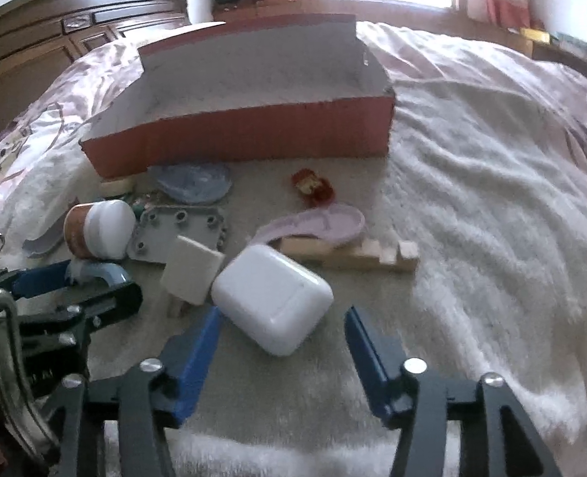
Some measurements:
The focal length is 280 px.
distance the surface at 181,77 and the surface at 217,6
238.7cm
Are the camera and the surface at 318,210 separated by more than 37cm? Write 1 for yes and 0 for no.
0
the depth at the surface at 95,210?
14.9cm
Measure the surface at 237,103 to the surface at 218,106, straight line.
2.3cm
